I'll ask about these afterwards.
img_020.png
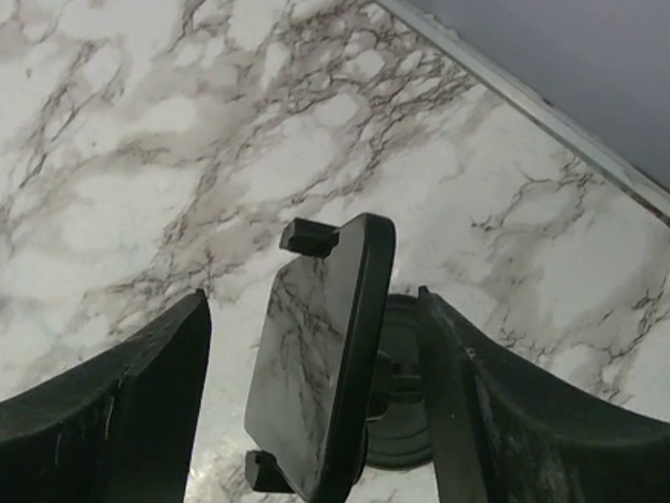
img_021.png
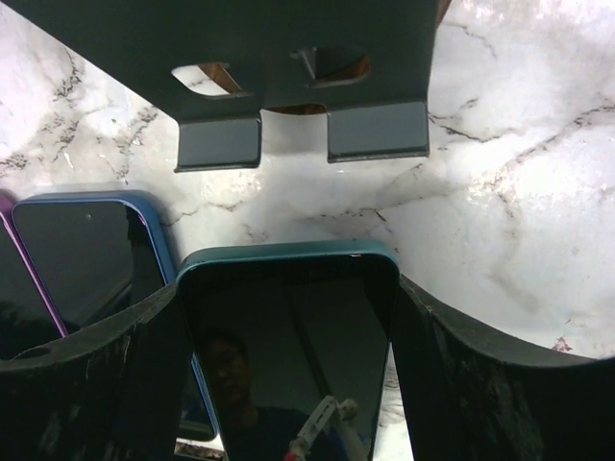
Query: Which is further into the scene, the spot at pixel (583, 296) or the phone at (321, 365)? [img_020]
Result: The spot at pixel (583, 296).
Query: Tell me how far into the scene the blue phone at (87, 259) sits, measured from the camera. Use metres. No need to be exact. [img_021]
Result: 0.17 meters.
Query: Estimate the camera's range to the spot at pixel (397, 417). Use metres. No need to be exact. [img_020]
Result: 0.38 meters.
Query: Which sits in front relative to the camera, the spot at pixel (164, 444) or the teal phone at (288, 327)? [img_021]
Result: The spot at pixel (164, 444).
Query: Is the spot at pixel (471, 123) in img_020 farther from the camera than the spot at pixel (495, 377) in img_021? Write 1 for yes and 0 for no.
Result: 1
